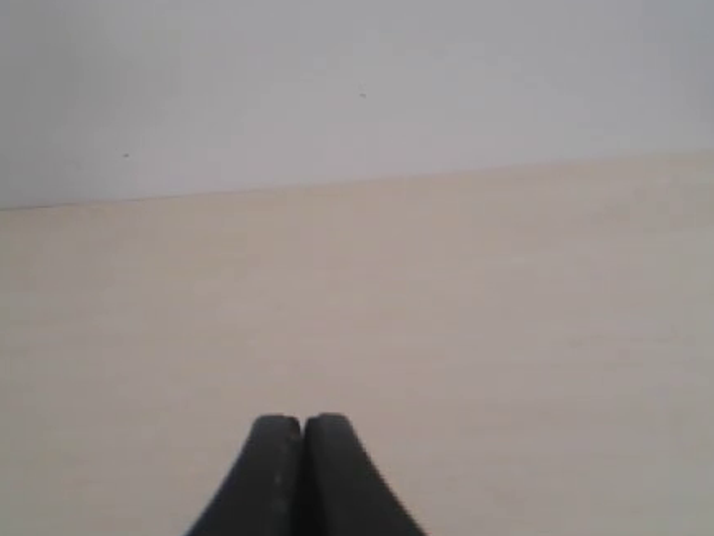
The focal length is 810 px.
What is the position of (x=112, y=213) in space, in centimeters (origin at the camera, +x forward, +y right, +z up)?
(68.3, -20.9, 4.7)

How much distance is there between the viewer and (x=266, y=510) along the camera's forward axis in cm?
8.8

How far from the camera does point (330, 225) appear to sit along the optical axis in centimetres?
64.3

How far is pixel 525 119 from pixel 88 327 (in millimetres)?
392

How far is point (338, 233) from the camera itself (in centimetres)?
62.8

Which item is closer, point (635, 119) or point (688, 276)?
point (688, 276)

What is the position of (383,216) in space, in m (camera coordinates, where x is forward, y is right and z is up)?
(0.651, 0.021, 0.041)

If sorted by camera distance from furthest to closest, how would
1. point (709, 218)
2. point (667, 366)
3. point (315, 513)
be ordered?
point (709, 218) → point (667, 366) → point (315, 513)

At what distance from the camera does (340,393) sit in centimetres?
45.5

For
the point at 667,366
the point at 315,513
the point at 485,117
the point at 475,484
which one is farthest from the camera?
the point at 485,117

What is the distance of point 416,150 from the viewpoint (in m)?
0.70

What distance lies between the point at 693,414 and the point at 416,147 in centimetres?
34.0

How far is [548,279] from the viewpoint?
556 mm

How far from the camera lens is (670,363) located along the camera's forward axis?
46.9 centimetres

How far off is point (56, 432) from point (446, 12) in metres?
0.42

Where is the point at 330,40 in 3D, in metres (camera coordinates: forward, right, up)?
(0.640, -0.021, 0.180)

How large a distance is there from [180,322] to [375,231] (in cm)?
17.7

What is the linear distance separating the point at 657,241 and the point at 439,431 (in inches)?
10.36

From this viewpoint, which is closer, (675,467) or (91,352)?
(675,467)

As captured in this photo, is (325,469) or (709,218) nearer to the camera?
(325,469)

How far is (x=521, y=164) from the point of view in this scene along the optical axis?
71.4 centimetres

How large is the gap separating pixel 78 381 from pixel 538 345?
271 millimetres

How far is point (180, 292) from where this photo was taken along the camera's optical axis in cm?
55.8
